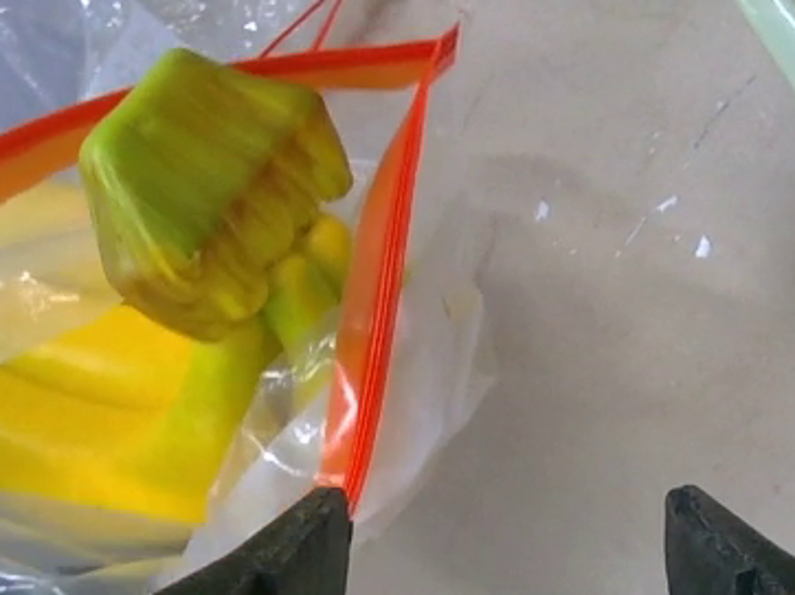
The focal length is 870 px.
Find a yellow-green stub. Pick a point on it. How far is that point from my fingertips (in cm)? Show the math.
Where the fingertips would meet: pixel (506, 502), depth ≈ 15.0 cm
Yellow-green stub: pixel (214, 163), depth ≈ 16.1 cm
Forward = object depth − fingertip depth = 16.1 − 15.0 = 1.1 cm
Right of the fingertips ≈ -5.5 cm
Down from the fingertips ≈ -6.2 cm
Straight-line distance = √(forward² + right² + down²) = √(1.1² + (-5.5)² + (-6.2)²) = 8.4 cm
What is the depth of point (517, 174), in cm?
34.3
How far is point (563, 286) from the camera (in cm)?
33.0
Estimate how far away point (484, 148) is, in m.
0.354
